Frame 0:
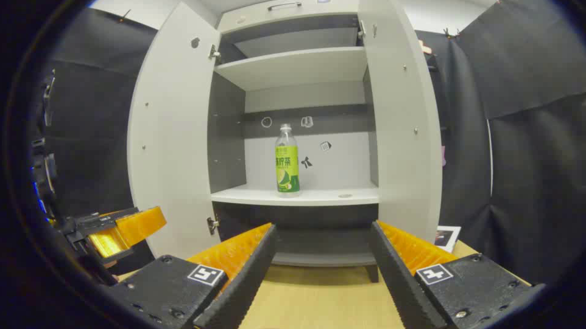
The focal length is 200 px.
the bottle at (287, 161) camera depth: 52.6 cm
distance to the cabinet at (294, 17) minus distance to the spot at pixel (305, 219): -34.4 cm
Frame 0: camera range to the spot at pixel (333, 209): 74.8 cm
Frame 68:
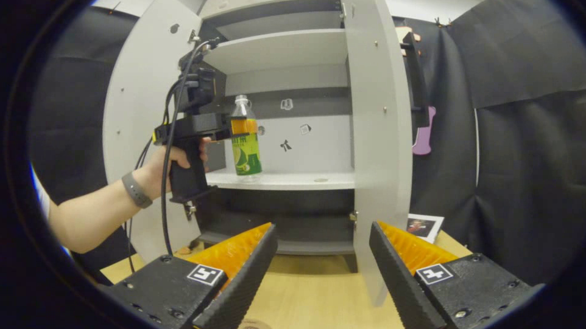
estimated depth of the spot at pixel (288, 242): 57.4 cm
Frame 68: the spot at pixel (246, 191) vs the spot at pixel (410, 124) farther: The spot at pixel (246, 191)
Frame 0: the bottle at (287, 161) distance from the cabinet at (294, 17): 50.7 cm
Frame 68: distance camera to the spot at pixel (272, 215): 74.9 cm
